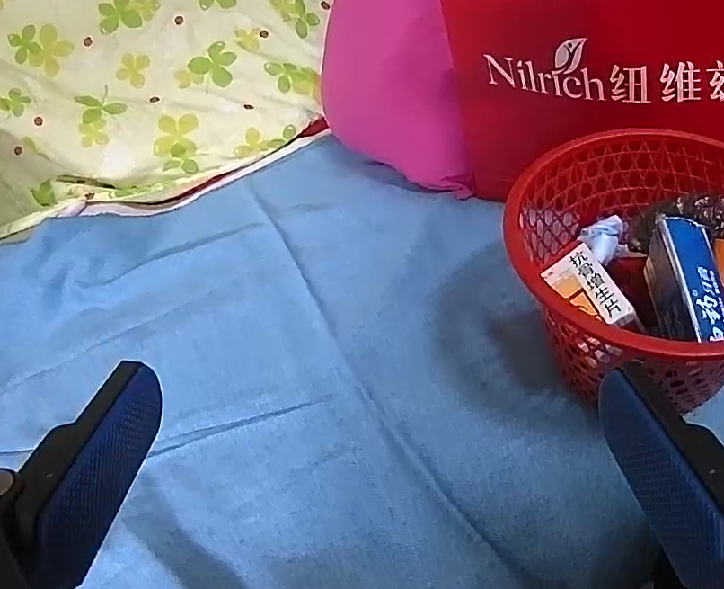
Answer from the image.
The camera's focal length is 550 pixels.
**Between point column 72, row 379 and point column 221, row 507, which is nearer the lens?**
Point column 221, row 507

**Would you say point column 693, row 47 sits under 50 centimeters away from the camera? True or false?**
True

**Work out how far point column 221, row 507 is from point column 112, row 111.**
82.1 centimeters

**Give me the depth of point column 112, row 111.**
94.2 centimeters

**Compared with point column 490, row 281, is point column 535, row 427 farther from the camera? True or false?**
False

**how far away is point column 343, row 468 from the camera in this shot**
42.0 centimeters

